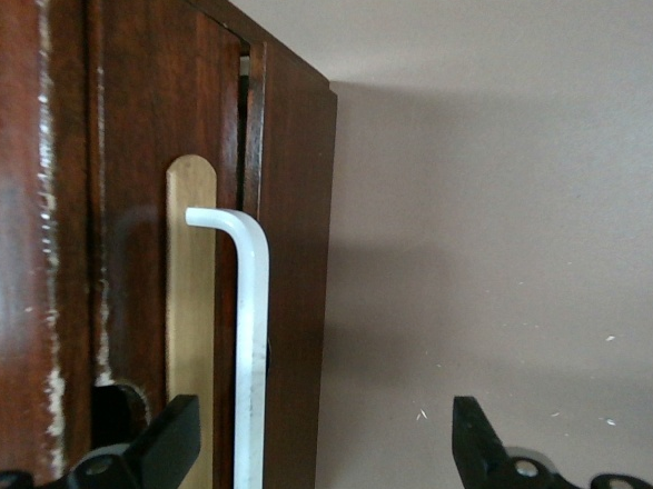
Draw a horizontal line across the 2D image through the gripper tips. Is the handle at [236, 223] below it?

No.

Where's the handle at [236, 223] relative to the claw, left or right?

Aligning the TCP with the handle at [236, 223] requires a shift to the left.

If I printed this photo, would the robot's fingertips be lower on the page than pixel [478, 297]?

Yes.

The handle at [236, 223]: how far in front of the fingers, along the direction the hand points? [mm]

In the pointing direction, the distance still to close between the jaws and the handle at [236, 223] is 5 mm.

